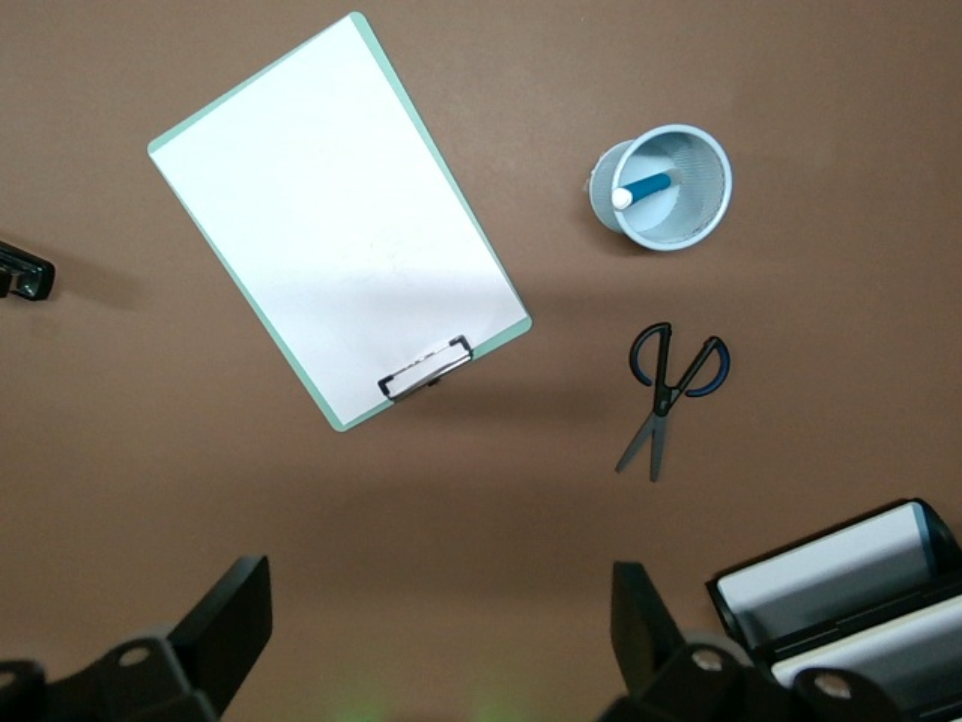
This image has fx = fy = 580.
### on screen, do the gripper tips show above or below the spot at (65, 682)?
The gripper tips appear above the spot at (65, 682) in the frame.

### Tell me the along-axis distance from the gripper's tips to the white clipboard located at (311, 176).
Roughly 0.373 metres.

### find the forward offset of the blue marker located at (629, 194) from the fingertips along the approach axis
0.265 metres ahead.

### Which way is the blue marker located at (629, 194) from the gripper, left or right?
The answer is right.

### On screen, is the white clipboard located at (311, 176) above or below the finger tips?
The white clipboard located at (311, 176) appears above the finger tips in the image.

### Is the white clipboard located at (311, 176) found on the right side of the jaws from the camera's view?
No.

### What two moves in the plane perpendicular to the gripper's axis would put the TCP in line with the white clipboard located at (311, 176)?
The gripper should go 0.138 metres left and 0.183 metres up.

